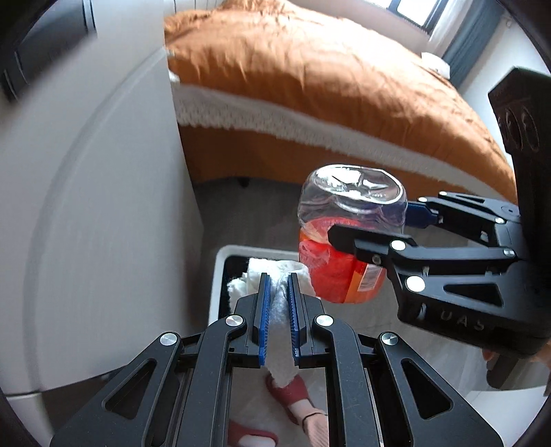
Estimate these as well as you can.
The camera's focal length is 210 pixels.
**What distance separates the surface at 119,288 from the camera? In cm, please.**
Close to 14.9 centimetres.

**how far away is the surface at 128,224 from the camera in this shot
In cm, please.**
Around 17.0 centimetres.

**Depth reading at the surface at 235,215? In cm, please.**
About 77.2 centimetres.

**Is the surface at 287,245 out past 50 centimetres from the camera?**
Yes

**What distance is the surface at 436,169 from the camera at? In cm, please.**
The surface at 436,169 sits about 53.3 centimetres away.

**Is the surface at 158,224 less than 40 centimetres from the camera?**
Yes

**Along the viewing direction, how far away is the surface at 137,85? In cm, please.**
I'd say 13.0 centimetres.

